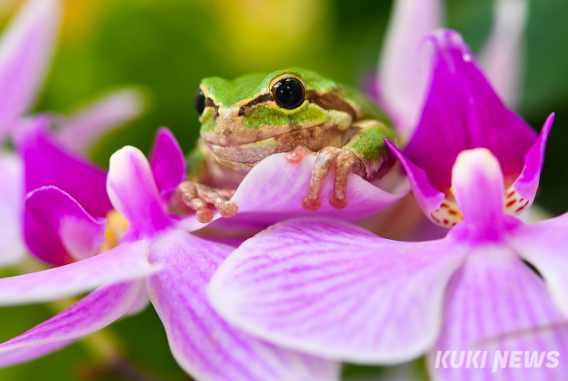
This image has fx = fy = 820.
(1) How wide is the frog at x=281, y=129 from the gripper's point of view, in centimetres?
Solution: 1.4cm
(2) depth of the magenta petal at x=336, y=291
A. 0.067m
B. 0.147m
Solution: A
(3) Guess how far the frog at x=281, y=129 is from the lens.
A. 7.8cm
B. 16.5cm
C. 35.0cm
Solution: A
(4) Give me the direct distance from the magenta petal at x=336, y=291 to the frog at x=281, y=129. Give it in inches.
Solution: 0.7in
